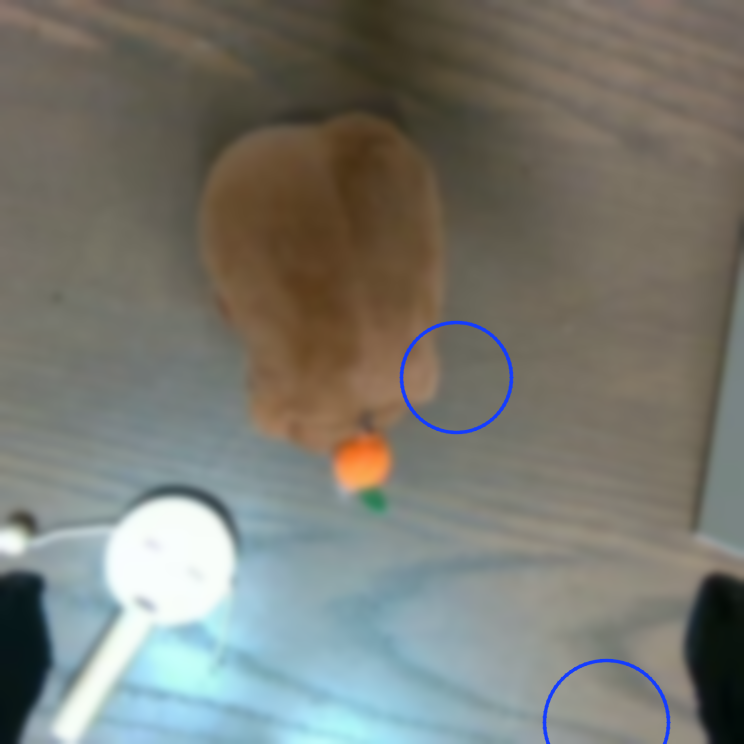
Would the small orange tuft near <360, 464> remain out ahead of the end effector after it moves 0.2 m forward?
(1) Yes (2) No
(2) No

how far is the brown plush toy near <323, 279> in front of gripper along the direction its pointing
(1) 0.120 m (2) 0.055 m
(1) 0.120 m

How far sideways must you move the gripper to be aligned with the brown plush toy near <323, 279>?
0.010 m left

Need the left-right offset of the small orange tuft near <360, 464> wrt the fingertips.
0.001 m right

